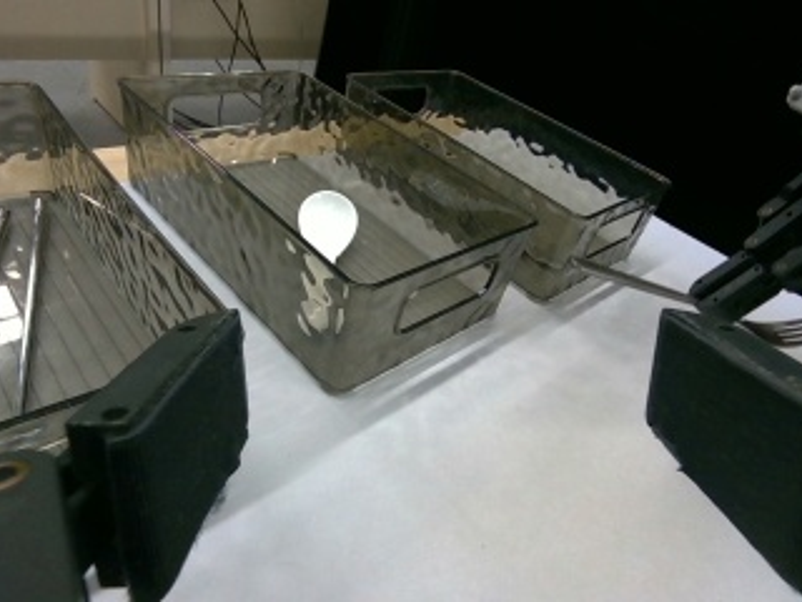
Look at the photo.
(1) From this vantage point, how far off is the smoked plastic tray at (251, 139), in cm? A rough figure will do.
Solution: Close to 46 cm.
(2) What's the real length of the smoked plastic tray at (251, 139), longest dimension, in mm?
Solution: 272 mm or so.
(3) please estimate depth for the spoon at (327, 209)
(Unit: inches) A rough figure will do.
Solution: It's 16 in away.
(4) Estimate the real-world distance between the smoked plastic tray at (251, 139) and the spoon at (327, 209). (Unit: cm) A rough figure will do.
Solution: Somewhere around 12 cm.
